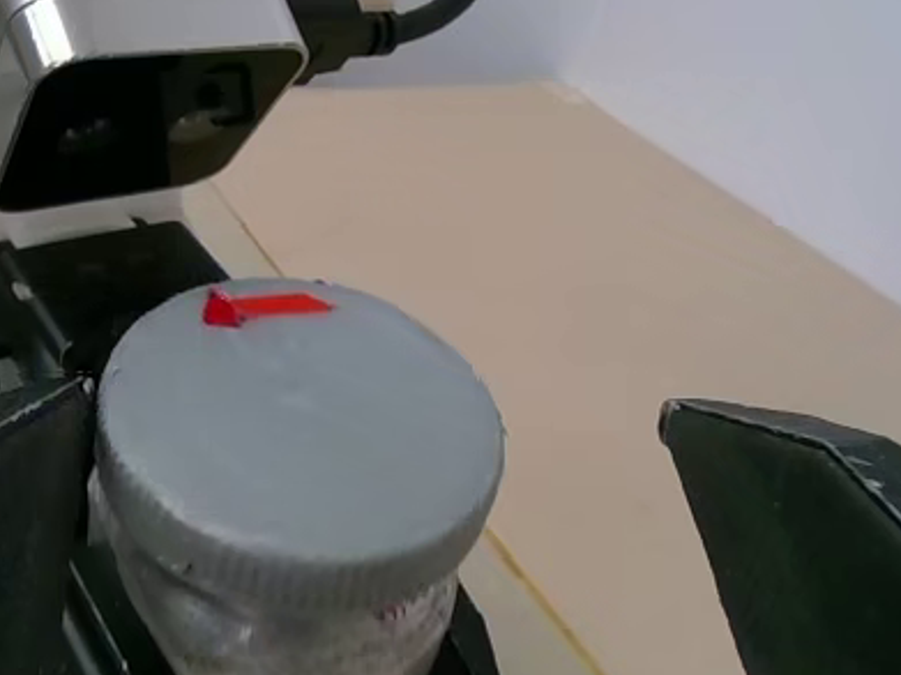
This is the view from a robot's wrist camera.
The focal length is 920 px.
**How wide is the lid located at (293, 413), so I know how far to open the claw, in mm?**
44 millimetres

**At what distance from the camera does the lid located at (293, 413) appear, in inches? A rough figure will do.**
The camera is 4 inches from the lid located at (293, 413).

